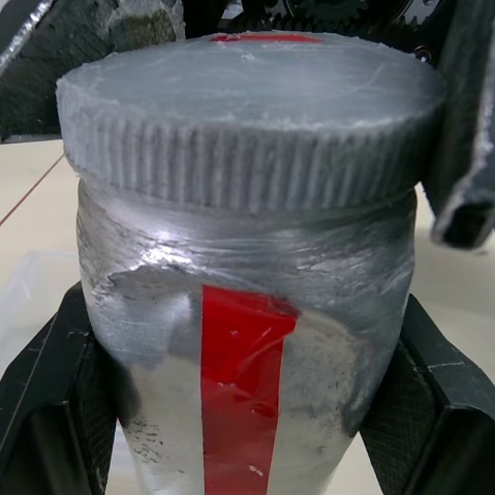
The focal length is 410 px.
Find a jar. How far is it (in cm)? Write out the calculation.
Location: (241, 342)
Opposite edges: (81, 264), (412, 264)
Span in pixels = 412 − 81 = 331 px
Real span ≈ 4.8 cm
Depth = focal length × real span ÷ span in pixels = 410 × 4.8 ÷ 331 = 5.9 cm
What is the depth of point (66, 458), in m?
0.06
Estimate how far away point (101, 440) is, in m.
0.07
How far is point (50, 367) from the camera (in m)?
0.06
